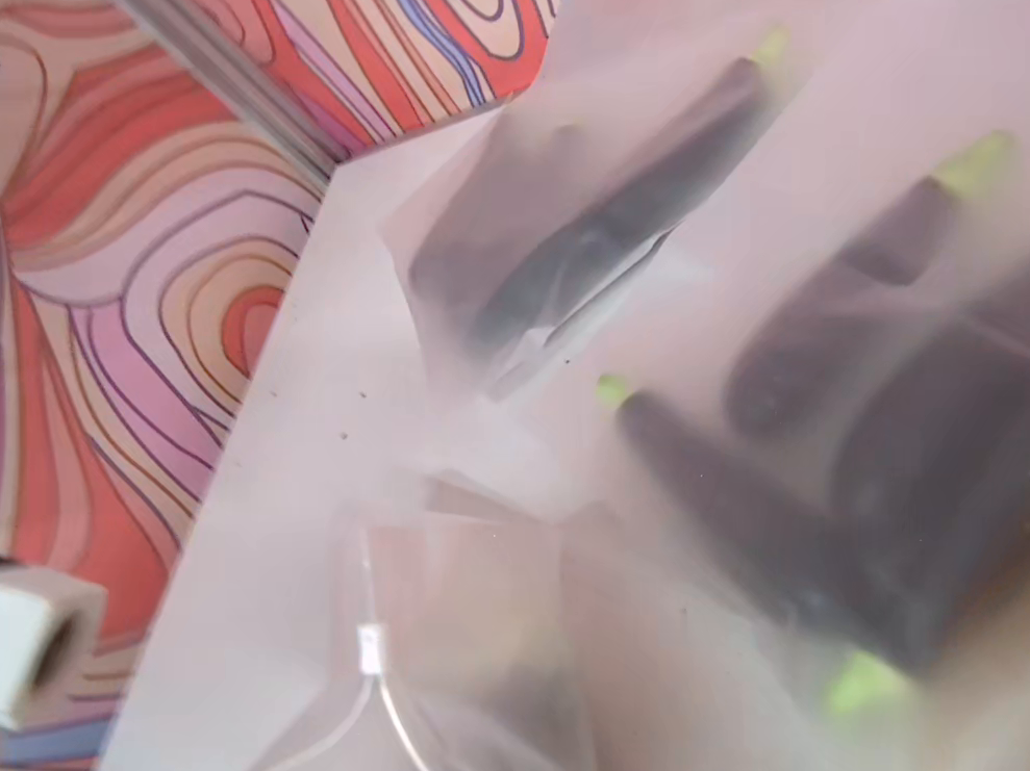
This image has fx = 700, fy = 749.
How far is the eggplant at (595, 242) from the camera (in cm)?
39.9
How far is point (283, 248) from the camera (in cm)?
72.4
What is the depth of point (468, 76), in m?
0.612
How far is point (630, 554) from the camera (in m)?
0.351
